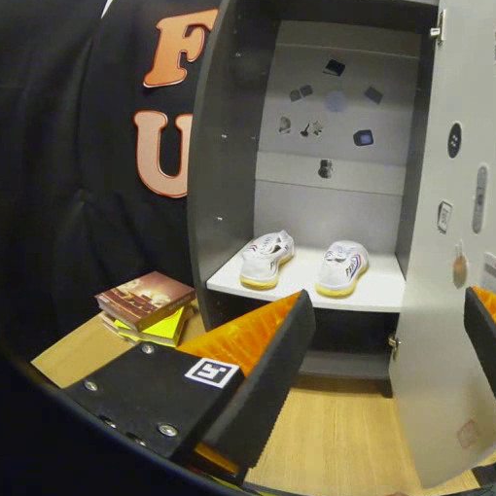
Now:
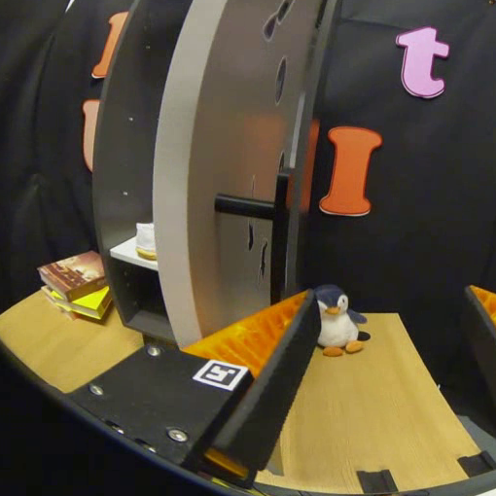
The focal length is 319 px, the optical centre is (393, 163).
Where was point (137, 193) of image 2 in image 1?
[231, 218]
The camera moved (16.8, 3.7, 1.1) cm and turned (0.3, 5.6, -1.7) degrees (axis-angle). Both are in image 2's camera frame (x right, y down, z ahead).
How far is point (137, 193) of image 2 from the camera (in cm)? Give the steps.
Same point in image 1: (231, 218)
Lens distortion: too large to triangulate
Depth ≈ 51.2 cm
